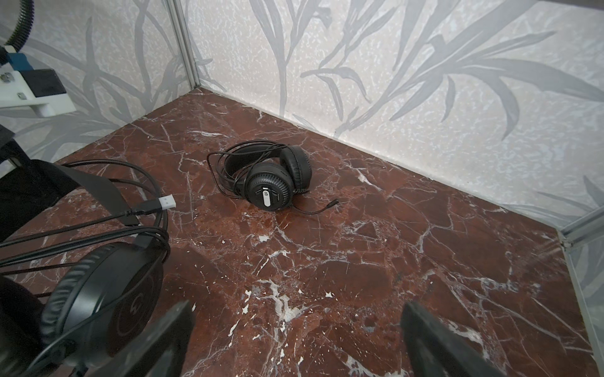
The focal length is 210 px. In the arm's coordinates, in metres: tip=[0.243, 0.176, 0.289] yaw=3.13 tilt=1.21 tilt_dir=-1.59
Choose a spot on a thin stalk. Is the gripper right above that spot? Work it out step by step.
Thin stalk: pixel (322, 208)
Spot straight below the gripper: (285, 372)
Gap right in the picture: about 0.079 m
Gap up in the picture: about 0.273 m
Picture right, in the arm's axes = (cos(yaw), sin(yaw)) = (cos(3.13), sin(3.13)) = (-1.000, 0.012)
Picture up, in the arm's axes = (-sin(yaw), cos(yaw)) = (-0.012, -1.000)
Move = gap right * picture right + gap up * picture up = 0.079 * (-1.000, 0.012) + 0.273 * (-0.012, -1.000) = (-0.082, -0.272) m
Target = tip + move = (0.243, 0.176) + (-0.082, -0.272) = (0.161, -0.096) m
Distance to move = sqrt((-0.082)^2 + (-0.272)^2) = 0.284 m
Lined up (within 0.02 m)? 0.284 >= 0.02, so no
